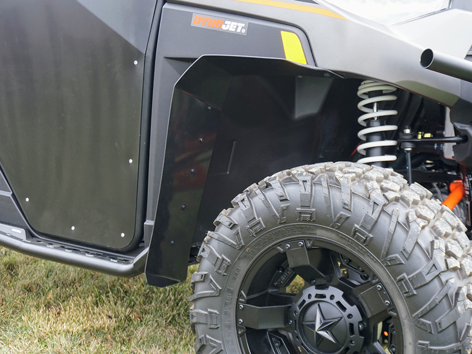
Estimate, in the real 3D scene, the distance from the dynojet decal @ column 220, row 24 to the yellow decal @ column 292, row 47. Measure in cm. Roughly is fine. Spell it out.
twenty-one centimetres
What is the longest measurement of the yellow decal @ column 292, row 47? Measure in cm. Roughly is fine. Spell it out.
nine centimetres
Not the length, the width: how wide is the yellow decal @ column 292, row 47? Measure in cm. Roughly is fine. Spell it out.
five centimetres
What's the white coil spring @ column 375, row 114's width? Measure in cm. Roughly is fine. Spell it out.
ten centimetres
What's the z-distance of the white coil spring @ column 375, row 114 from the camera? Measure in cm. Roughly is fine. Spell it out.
one hundred sixty-seven centimetres
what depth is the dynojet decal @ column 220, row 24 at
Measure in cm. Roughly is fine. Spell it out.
one hundred sixty-seven centimetres
